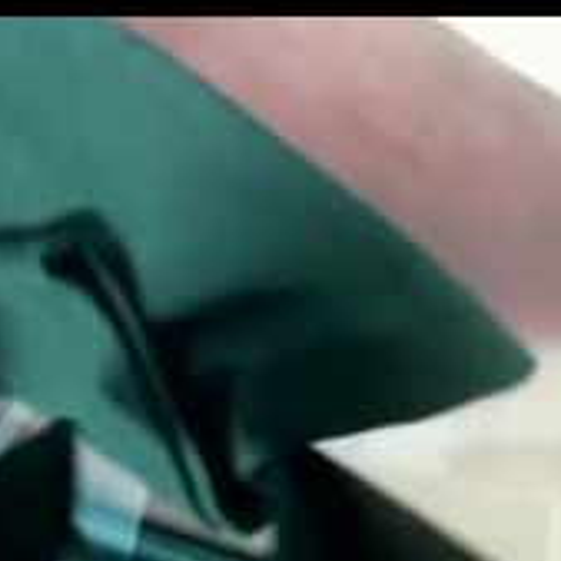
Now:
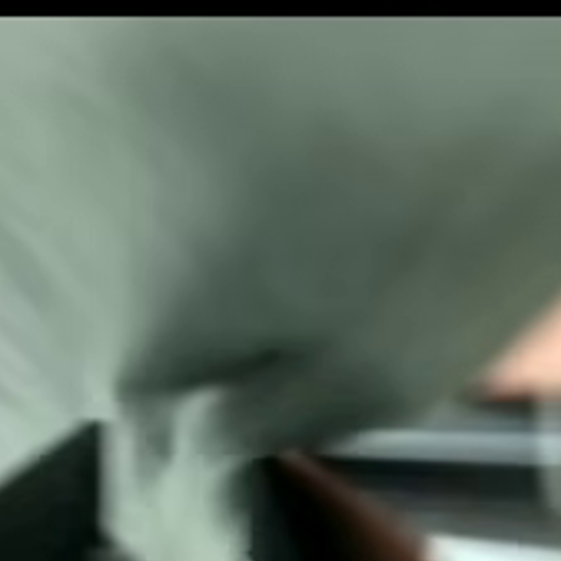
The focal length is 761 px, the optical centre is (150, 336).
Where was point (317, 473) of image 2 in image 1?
on the gripper
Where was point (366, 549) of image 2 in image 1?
on the gripper
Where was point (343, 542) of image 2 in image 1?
on the gripper
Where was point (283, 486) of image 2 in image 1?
on the gripper
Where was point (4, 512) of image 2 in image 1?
on the gripper
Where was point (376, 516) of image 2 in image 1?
on the gripper
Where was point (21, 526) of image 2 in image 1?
on the gripper
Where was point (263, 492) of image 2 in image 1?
on the gripper
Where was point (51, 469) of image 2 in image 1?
on the gripper
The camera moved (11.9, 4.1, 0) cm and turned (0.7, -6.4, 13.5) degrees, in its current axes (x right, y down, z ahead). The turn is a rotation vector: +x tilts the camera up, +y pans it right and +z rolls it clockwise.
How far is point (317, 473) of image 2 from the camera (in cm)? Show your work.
Same point in image 1: it moves with the camera, so can't triangulate
Depth ≈ 13.4 cm
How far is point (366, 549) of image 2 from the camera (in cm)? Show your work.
Same point in image 1: it moves with the camera, so can't triangulate
Depth ≈ 10.5 cm
